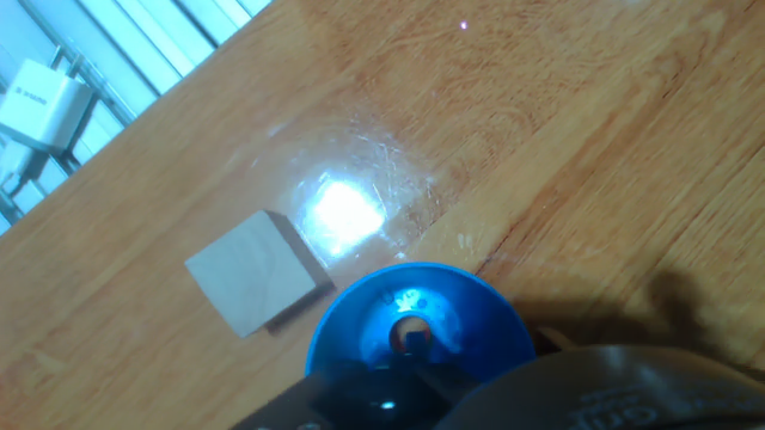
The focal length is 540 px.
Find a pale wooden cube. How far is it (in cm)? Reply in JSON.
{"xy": [256, 270], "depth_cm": 26.7}
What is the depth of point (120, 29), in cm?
33.4
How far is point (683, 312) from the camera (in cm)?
31.4
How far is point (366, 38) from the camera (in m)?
0.33
